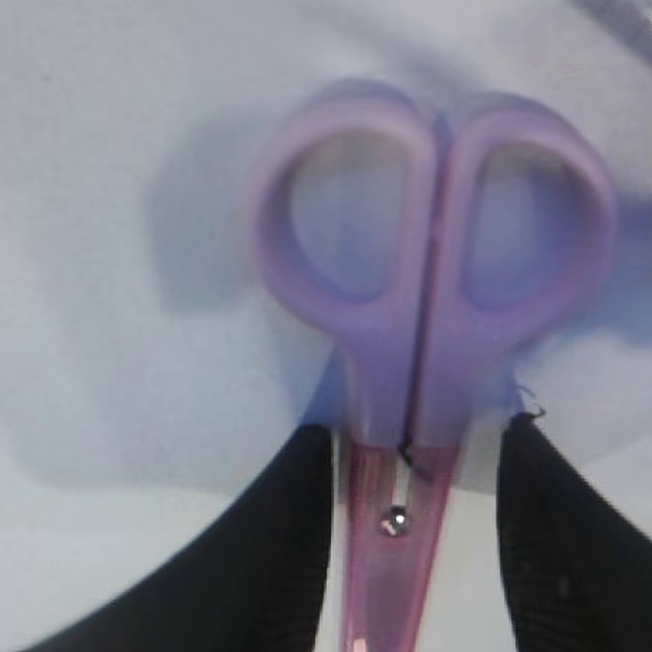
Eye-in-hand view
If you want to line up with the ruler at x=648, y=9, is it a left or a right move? Right
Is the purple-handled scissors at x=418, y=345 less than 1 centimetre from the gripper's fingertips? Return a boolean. False
